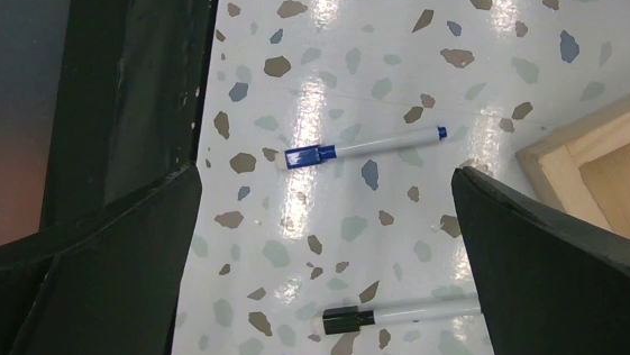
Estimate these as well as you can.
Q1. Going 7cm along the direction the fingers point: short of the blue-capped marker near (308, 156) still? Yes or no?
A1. yes

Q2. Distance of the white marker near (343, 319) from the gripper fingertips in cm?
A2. 17.1cm

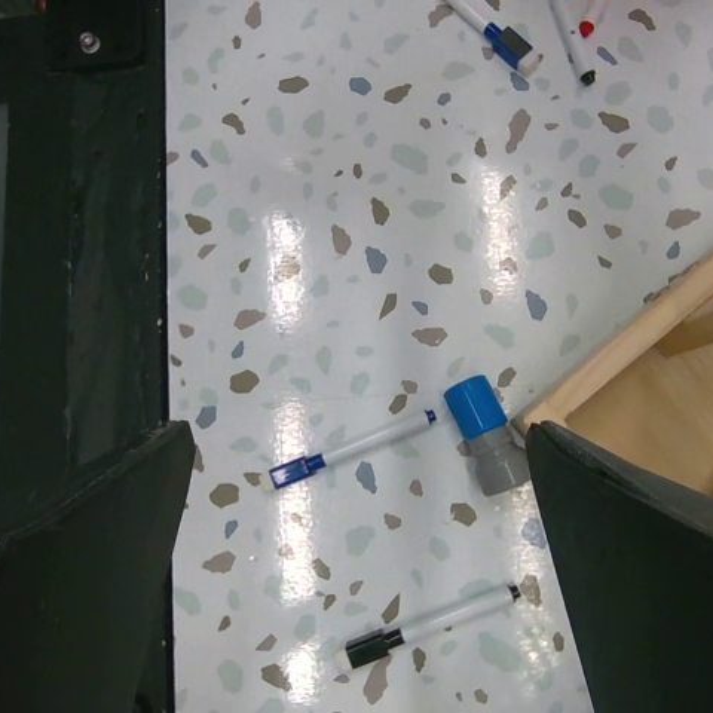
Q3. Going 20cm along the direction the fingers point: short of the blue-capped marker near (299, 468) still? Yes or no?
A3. no

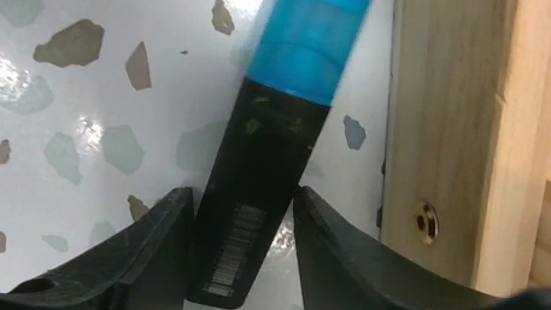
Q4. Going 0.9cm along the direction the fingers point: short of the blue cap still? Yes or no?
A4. yes

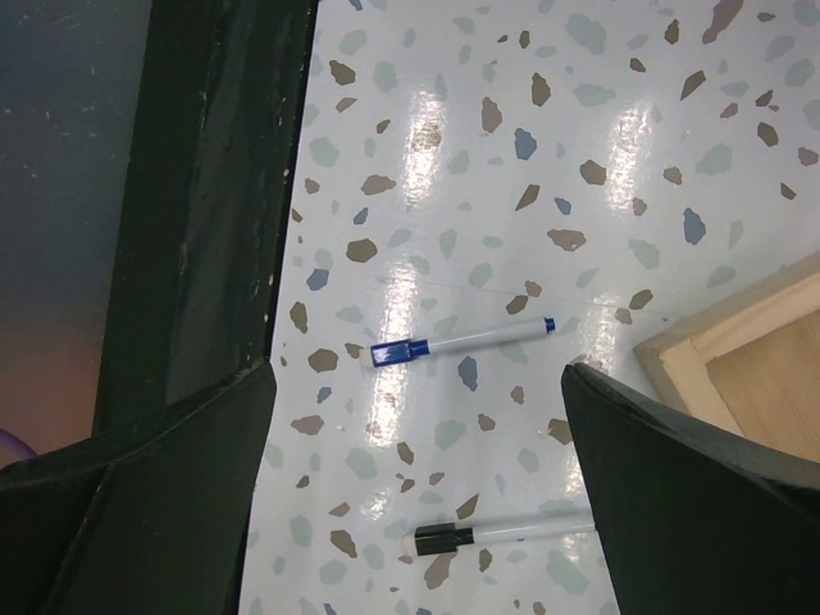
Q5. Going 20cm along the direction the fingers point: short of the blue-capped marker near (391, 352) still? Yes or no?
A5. no

